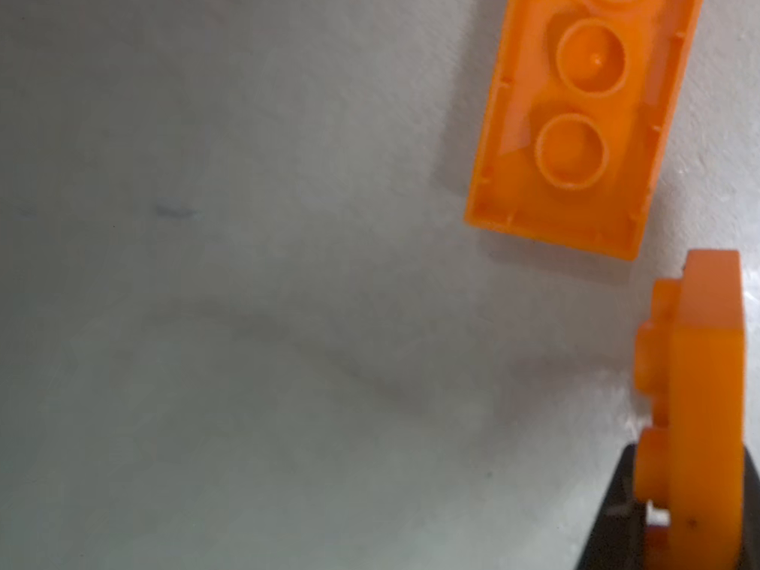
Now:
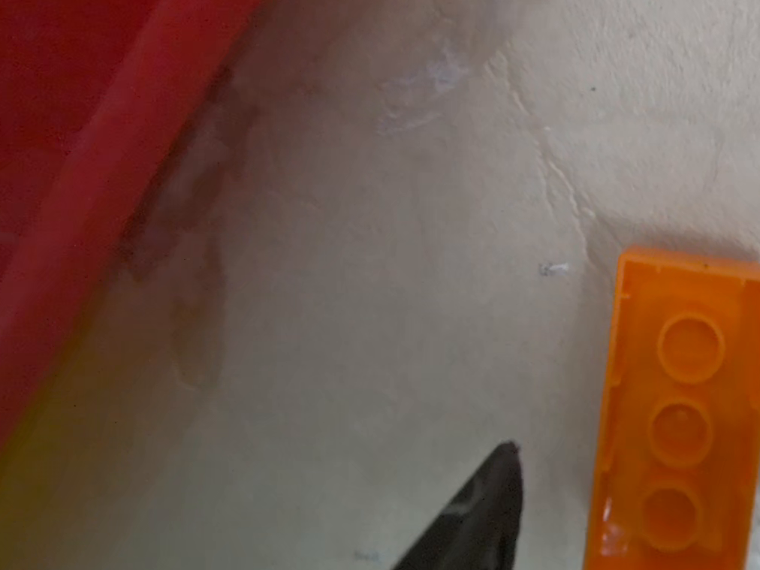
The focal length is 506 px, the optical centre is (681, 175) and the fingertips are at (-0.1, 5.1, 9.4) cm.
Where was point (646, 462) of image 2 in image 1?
[551, 86]
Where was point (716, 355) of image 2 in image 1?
out of view
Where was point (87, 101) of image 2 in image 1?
out of view
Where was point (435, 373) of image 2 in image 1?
out of view
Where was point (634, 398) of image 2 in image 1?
[544, 8]
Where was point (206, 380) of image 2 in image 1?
out of view
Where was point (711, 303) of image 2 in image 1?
out of view
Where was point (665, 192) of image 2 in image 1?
out of view
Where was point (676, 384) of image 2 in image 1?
[594, 1]
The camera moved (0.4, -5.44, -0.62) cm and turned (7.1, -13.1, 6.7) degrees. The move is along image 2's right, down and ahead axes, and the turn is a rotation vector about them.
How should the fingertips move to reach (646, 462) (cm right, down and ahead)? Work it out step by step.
Match in image 1: (551, 86)
Lens distortion: small
With the camera's turn undone = (551, 86) rotated by (-7.1, 13.1, -6.7) degrees = (665, 160)
Disparity in y = 160 - 462 = -302 px
Pixels from centre = 160 - 175 = -15 px
Depth = (focal length * move down - pixels from centre * move ahead) / disparity = (506 * (-5.44) - (-15) * (-0.62)) / (-302) = (-2752.64 - 9.3) / (-302) = -2761.94 / (-302) = 9.1 cm
Right of the camera: about -0.6 cm
Down from the camera: about 4.9 cm
From the fingertips = (right, down, depth) - fingertips = (-0.6, 4.9, 9.1) - (-0.1, 5.1, 9.4) = (-0.5, -0.2, -0.3) cm
Would the fingertips close on that exact spot? yes
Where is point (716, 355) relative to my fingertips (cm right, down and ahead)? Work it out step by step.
Match in image 1: out of view, so can't triangulate
Depth: about 9.8 cm
Right of the camera: about 0.7 cm
Down from the camera: about 3.3 cm
From the fingertips = (right, down, depth) - fingertips = (0.7, 3.3, 9.8) - (-0.1, 5.1, 9.4) = (0.8, -1.8, 0.4) cm
Would the fingertips close on that exact spot? maybe
